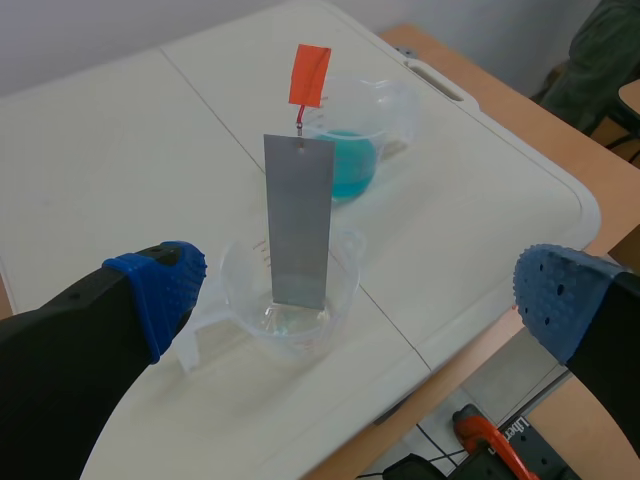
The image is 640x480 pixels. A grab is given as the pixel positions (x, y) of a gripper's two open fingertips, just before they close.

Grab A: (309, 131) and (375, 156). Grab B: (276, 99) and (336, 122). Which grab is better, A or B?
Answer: B

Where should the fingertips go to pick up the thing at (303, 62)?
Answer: [[275, 98], [341, 109]]

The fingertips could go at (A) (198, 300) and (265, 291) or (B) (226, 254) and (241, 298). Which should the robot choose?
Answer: A

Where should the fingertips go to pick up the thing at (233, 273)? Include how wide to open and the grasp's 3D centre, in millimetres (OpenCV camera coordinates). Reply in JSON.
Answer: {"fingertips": [[210, 294], [253, 287]], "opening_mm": 31, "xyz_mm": [-66, 32, 284]}

